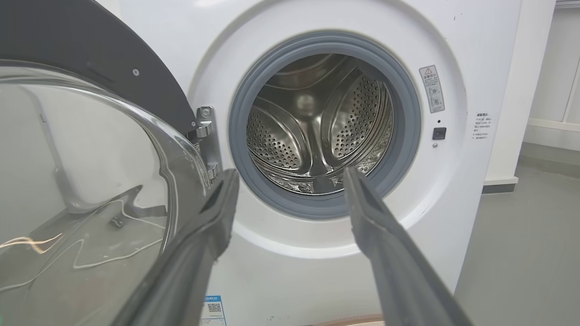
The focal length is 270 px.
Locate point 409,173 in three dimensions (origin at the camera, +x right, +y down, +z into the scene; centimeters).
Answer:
(22.7, 2.1, 50.1)

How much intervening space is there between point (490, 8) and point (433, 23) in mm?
91

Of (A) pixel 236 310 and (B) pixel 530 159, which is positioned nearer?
(A) pixel 236 310

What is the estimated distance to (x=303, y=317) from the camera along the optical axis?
60.9 cm

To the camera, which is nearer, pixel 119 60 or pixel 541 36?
pixel 119 60

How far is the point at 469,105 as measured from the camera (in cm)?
43.4

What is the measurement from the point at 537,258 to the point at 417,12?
0.89 m

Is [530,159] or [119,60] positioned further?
[530,159]

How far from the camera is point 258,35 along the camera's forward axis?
407 millimetres

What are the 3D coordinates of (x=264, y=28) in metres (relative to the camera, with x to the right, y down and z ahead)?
(-0.039, -0.205, 0.402)

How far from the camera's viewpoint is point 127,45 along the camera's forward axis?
286mm

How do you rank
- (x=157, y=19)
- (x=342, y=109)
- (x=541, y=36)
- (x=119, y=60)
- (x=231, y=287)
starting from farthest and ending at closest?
(x=541, y=36) → (x=342, y=109) → (x=231, y=287) → (x=157, y=19) → (x=119, y=60)

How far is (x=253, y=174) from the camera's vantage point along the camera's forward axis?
0.50 meters

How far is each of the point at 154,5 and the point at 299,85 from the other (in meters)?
0.47

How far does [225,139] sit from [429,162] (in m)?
0.38

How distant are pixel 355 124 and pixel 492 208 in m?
0.76

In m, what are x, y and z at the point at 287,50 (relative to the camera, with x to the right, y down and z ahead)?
(-0.003, -0.176, 0.415)

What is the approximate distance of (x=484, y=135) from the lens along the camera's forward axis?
0.45 metres

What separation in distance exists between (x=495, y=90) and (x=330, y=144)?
486 mm

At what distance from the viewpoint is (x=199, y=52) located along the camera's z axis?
1.309 feet

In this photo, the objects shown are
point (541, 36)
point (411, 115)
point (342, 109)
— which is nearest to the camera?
point (411, 115)

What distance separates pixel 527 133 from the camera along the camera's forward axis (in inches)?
58.43

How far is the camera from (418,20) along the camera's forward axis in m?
0.39
